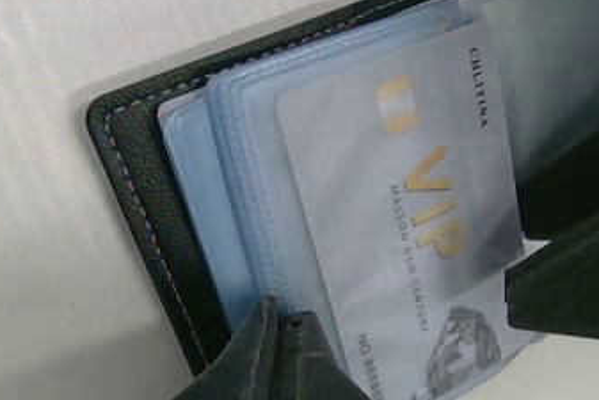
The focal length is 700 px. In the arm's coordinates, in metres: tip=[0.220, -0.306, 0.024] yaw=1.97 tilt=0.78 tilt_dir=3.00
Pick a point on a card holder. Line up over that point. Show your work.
Card holder: at (121, 116)
Spot straight below the gripper: (271, 312)
Offset right in the picture ≈ -0.032 m
Offset up in the picture ≈ 0.046 m
Picture right, in the arm's axes = (cos(yaw), sin(yaw)) = (cos(1.97), sin(1.97)) = (-0.389, 0.921)
Picture up, in the arm's axes = (-sin(yaw), cos(yaw)) = (-0.921, -0.389)
Move = offset right · picture right + offset up · picture up = -0.032 · (-0.389, 0.921) + 0.046 · (-0.921, -0.389) = (-0.030, -0.047) m
Target = tip + move = (0.220, -0.306) + (-0.030, -0.047) = (0.190, -0.353) m
Distance to move = √((-0.030)² + (-0.047)²) = 0.056 m
Lined up to begin with (within 0.02 m)? 0.056 ≥ 0.02, so no
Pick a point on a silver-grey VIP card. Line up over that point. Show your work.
Silver-grey VIP card: at (397, 141)
Spot straight below the gripper: (271, 312)
Offset right in the picture ≈ 0.024 m
Offset up in the picture ≈ 0.040 m
Picture right, in the arm's axes = (cos(yaw), sin(yaw)) = (cos(1.97), sin(1.97)) = (-0.389, 0.921)
Picture up, in the arm's axes = (-sin(yaw), cos(yaw)) = (-0.921, -0.389)
Move = offset right · picture right + offset up · picture up = 0.024 · (-0.389, 0.921) + 0.040 · (-0.921, -0.389) = (-0.046, 0.007) m
Target = tip + move = (0.220, -0.306) + (-0.046, 0.007) = (0.174, -0.299) m
Distance to move = √((-0.046)² + 0.007²) = 0.047 m
Lined up to begin with (within 0.02 m)? 0.047 ≥ 0.02, so no
